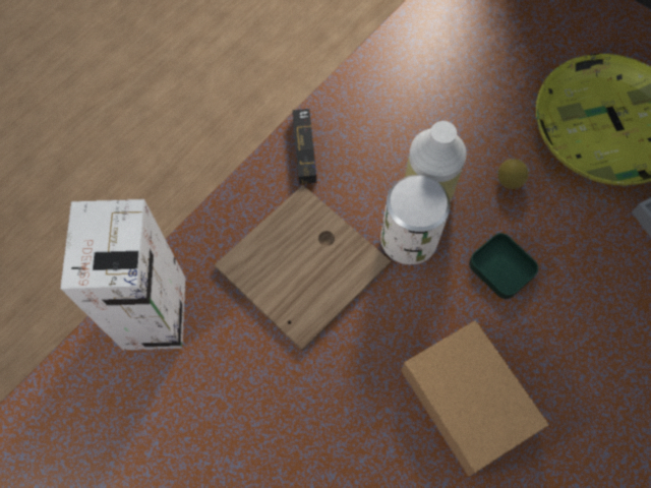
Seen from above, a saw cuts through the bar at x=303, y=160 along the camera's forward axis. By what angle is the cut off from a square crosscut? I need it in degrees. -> 84
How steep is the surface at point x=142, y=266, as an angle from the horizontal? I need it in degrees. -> 89
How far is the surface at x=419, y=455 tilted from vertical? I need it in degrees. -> 90
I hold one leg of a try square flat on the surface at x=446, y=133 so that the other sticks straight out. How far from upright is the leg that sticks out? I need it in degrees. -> 0
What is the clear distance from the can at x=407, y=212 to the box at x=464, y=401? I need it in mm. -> 104
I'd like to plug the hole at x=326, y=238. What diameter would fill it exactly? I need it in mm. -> 22
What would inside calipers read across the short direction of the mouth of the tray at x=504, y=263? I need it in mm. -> 60
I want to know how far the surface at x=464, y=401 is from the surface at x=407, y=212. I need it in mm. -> 222
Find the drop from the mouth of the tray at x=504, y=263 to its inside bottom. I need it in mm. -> 15
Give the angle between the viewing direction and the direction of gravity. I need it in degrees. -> 24
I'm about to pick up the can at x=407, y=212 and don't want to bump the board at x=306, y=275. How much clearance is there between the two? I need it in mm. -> 5
